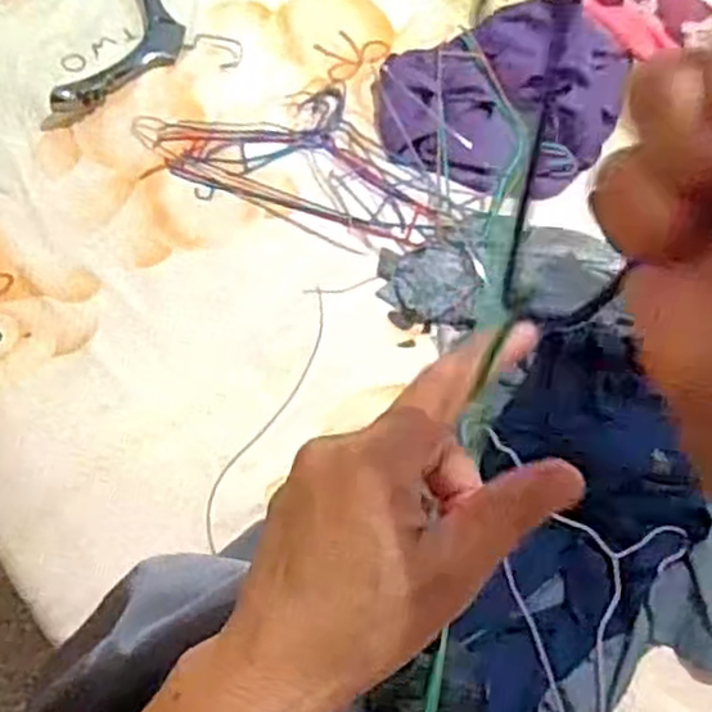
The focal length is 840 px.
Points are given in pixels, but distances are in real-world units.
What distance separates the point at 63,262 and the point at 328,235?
34.7 centimetres

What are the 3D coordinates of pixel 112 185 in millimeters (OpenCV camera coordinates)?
(-330, -223, 1112)

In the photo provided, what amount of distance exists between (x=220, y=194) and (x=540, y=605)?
0.663 meters

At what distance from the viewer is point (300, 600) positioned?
0.840 feet

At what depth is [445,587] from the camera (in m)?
0.262

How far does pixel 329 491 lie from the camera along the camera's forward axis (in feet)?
0.873

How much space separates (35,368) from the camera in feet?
3.182

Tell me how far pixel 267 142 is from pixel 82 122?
257 millimetres

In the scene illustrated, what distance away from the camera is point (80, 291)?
1.026 metres

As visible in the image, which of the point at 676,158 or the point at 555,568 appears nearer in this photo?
the point at 676,158

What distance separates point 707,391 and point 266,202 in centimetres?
99.3

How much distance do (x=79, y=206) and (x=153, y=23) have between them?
355mm

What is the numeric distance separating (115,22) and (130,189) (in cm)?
31.4

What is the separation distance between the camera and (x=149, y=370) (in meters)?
0.993

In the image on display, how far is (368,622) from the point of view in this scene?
0.253 metres

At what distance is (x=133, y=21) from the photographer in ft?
4.169

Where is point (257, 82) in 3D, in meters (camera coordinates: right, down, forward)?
(-0.151, -0.388, 1.251)

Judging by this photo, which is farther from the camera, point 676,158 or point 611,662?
point 611,662

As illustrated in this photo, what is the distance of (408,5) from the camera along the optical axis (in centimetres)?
139.4

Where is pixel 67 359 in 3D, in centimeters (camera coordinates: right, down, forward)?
(-35.3, 0.6, 98.3)
